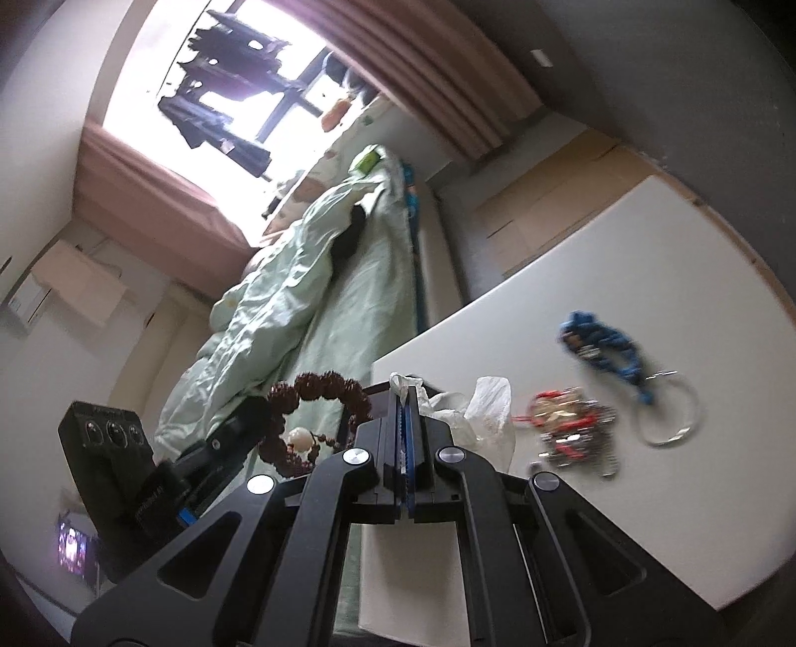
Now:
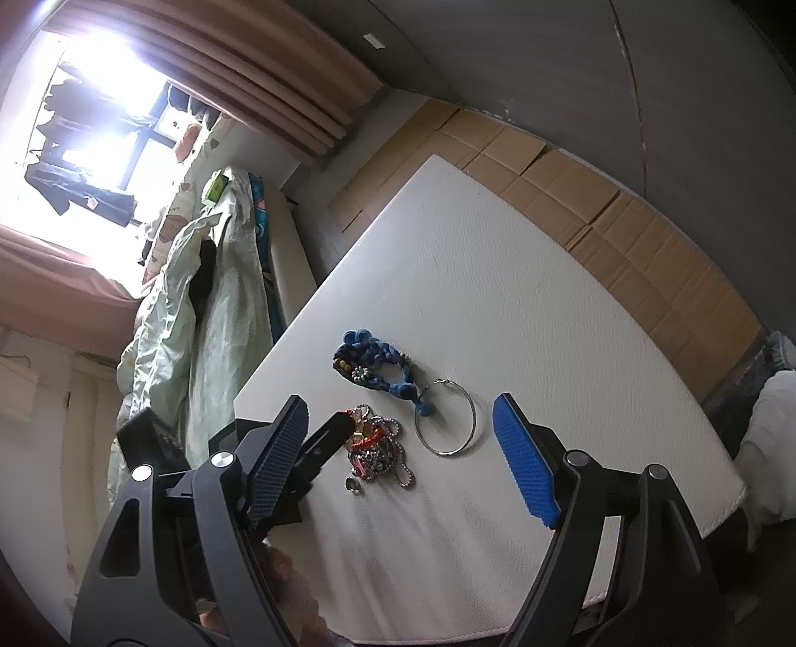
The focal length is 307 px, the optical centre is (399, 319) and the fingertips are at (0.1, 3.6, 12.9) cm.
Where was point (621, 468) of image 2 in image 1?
out of view
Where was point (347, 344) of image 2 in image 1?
[575, 321]
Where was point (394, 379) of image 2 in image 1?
[621, 364]
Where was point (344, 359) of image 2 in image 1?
[577, 334]
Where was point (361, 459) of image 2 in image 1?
[561, 443]
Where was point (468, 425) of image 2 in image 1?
[683, 418]
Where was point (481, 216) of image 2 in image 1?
[705, 244]
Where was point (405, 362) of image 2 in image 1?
[635, 350]
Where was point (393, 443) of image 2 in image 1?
[602, 430]
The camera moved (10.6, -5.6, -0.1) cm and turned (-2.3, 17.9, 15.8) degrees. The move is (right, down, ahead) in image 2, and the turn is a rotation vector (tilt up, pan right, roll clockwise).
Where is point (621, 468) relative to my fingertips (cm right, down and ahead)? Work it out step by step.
Match in image 1: out of view, so can't triangulate
Depth by eye ≈ 11.4 cm
Right of the camera ≈ 11.6 cm
Down from the camera ≈ 7.8 cm
From the fingertips = (right, down, depth) − fingertips = (11.6, 7.8, 11.4) − (0.1, 3.6, 12.9) = (11.5, 4.2, -1.5) cm
Between the fingers? no
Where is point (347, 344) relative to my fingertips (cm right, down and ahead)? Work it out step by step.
Match in image 1: (575, 321)
Lens distortion: too large to triangulate
Depth by eye ≈ 25.0 cm
Right of the camera = (x − centre x) × depth ÷ focal length = (347 − 399) × 25.0 ÷ 307 = -4.2 cm
Down from the camera = (y − centre y) × depth ÷ focal length = (344 − 319) × 25.0 ÷ 307 = 2.0 cm
From the fingertips = (right, down, depth) − fingertips = (-4.2, 2.0, 25.0) − (0.1, 3.6, 12.9) = (-4.3, -1.6, 12.1) cm
Between the fingers? no
